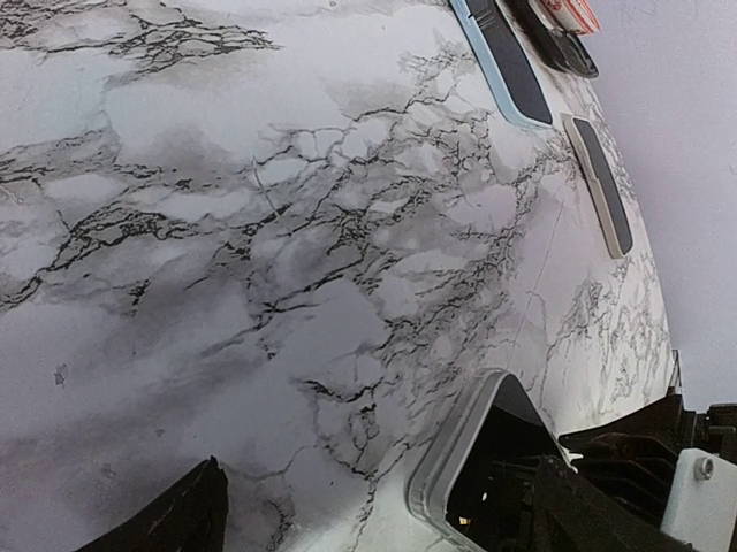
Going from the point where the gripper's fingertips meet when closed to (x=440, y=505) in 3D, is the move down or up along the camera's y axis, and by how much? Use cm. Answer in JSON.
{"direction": "down", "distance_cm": 3.1}

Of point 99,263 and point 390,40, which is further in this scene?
point 390,40

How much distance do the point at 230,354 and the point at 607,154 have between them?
51.1 cm

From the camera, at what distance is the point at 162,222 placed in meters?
0.102

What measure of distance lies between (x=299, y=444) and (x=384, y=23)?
8.39 inches

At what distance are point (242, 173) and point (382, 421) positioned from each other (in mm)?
100

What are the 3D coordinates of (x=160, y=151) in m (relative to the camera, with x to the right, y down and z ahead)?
(-0.067, -0.041, 0.104)

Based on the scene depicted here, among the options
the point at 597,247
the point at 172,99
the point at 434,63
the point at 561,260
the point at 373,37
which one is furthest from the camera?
the point at 597,247

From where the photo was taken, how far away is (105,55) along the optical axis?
3.68 inches

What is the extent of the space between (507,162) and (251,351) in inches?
7.78

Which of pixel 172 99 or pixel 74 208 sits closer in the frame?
pixel 74 208

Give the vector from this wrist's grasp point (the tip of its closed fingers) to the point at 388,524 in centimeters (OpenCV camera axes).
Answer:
(0.4, 3.8, 3.5)

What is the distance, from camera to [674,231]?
513 millimetres

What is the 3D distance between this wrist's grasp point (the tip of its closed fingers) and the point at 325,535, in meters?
0.041

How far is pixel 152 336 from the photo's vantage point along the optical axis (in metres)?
0.095

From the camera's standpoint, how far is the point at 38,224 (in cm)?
7.8

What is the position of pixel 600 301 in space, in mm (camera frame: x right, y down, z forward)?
(190, 15, 292)

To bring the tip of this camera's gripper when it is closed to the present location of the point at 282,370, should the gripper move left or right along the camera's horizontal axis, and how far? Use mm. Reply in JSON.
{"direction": "left", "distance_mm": 30}

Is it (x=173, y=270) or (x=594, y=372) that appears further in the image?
(x=594, y=372)

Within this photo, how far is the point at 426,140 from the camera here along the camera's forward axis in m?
0.184

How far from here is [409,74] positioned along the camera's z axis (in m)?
0.189

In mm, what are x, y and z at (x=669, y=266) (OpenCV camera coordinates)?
(499, -31, 531)

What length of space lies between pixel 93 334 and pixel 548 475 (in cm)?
12.4

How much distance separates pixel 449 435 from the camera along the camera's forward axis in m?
0.154

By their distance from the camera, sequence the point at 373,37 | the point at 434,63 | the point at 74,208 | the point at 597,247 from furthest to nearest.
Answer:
the point at 597,247 → the point at 434,63 → the point at 373,37 → the point at 74,208

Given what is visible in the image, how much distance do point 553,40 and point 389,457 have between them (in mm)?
423

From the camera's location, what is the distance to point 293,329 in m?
0.122
